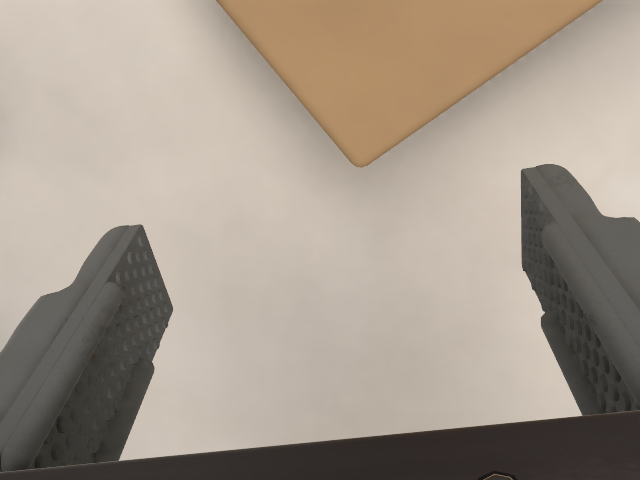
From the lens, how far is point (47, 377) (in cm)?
10.3

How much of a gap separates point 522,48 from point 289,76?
0.077 meters

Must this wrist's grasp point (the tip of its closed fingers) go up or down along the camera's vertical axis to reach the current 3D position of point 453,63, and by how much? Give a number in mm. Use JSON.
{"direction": "up", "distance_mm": 60}

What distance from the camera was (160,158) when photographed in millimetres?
322

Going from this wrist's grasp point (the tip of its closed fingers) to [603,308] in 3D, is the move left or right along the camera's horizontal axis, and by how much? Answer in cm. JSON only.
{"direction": "right", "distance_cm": 4.1}

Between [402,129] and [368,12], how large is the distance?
4.1 centimetres

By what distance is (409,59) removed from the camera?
197 mm

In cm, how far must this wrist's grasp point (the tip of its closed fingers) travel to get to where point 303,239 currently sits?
18.7

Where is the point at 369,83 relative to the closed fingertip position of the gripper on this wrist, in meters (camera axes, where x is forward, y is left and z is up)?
(0.048, -0.013, 0.055)

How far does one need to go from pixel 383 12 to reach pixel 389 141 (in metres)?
0.044

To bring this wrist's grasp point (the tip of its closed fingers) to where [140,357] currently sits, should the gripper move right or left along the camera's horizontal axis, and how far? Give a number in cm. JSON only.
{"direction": "left", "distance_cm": 4.6}

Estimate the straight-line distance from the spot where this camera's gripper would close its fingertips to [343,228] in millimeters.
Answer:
182

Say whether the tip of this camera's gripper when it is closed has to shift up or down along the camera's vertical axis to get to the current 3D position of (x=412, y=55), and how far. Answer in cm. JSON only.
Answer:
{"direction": "up", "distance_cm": 6.2}

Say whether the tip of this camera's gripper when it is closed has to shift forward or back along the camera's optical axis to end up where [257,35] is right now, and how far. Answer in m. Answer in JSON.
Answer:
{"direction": "forward", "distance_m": 0.043}

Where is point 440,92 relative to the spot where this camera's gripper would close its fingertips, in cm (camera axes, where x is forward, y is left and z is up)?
(4.8, -3.8, 5.1)

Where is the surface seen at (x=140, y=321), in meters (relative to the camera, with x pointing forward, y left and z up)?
(0.141, 0.043, -0.020)

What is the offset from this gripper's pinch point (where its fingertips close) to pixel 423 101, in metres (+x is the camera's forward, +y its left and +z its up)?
(0.050, -0.032, 0.049)

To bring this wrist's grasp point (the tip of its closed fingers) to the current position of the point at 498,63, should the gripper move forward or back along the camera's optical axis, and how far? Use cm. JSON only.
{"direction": "forward", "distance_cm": 4.2}

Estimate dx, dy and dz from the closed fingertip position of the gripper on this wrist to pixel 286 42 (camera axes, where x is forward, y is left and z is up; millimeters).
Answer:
(44, 15, 67)

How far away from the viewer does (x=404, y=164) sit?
31.2cm
